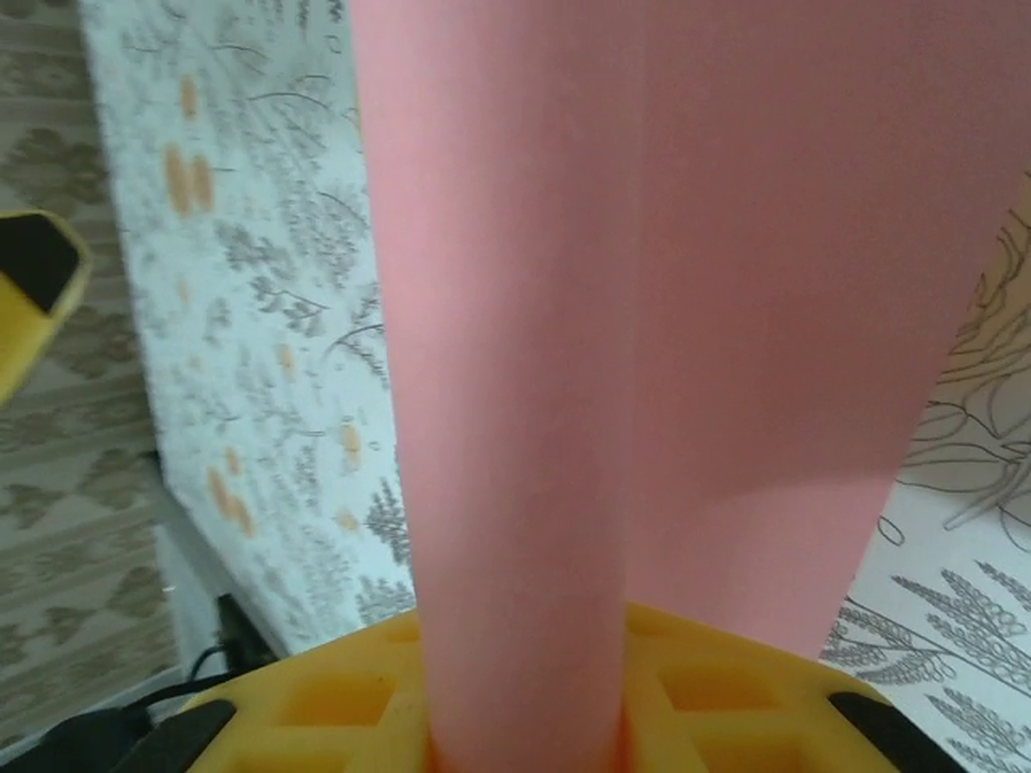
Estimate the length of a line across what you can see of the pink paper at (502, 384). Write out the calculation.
Physical span ≈ 1.7 cm
Opposite edges: (393, 389), (630, 380)
Span in the image = √((630 − 393)² + (389 − 380)²) = 237 px
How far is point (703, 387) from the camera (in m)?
0.097
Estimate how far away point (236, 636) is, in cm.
45.0
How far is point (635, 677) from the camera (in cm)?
6.6
